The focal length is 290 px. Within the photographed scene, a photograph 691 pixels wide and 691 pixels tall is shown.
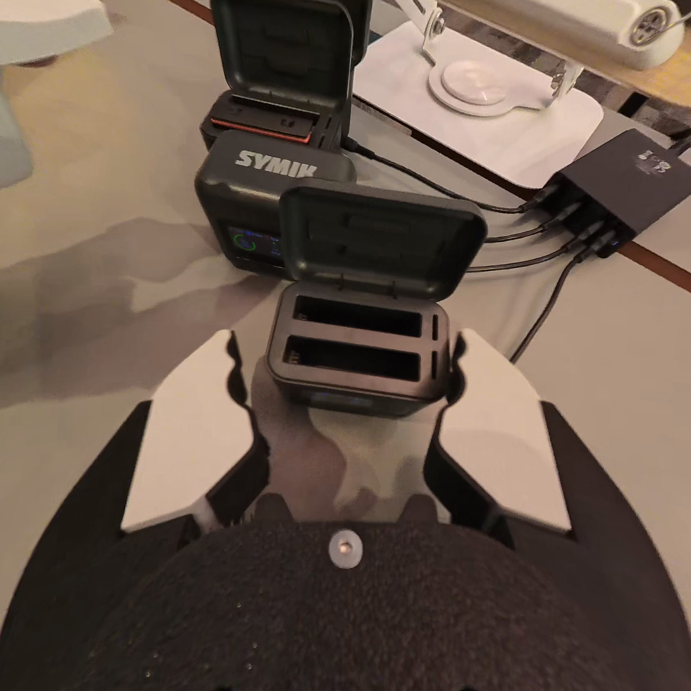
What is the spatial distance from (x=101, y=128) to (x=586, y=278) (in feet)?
1.250

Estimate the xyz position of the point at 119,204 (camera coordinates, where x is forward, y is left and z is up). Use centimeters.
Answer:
(20.0, 15.6, 9.7)

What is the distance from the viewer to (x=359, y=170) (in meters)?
0.230

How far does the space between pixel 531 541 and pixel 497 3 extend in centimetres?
22.9

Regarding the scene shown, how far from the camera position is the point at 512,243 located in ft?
0.699

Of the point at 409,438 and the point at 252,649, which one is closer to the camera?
the point at 252,649

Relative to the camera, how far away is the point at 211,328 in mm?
171

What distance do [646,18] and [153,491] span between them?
0.793 feet

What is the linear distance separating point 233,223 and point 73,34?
0.077m

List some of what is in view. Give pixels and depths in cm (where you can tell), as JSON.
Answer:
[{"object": "empty charger", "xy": [355, 351], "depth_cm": 12.7}, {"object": "screen", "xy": [342, 402]}]

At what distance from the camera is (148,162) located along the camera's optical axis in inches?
8.53

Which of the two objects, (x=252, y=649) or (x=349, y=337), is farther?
(x=349, y=337)

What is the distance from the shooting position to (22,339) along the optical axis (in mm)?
160

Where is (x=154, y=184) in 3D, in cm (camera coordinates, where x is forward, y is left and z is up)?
(20.9, 13.8, 11.6)

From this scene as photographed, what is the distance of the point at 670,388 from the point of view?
0.587 ft

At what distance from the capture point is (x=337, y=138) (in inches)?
6.95

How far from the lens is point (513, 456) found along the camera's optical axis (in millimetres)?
69

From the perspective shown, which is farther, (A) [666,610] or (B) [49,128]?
(B) [49,128]
